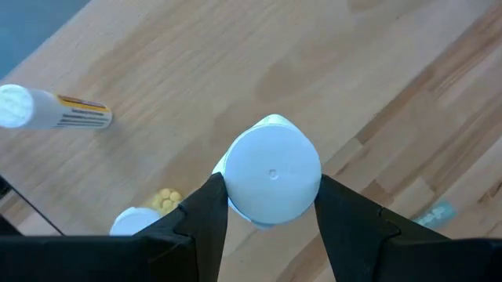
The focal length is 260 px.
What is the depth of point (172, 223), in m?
0.064
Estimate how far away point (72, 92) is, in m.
0.172
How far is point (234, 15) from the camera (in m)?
0.179
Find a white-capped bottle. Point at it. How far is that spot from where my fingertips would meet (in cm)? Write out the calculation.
Where the fingertips would meet: at (276, 187), depth ≈ 11.0 cm
White-capped bottle: at (274, 168), depth ≈ 10.1 cm
Forward = object depth − fingertip depth = 10.1 − 11.0 = -0.9 cm
Right of the fingertips ≈ -0.2 cm
Down from the fingertips ≈ -0.9 cm
Total distance = √(forward² + right² + down²) = √((-0.9)² + (-0.2)² + (-0.9)²) = 1.3 cm
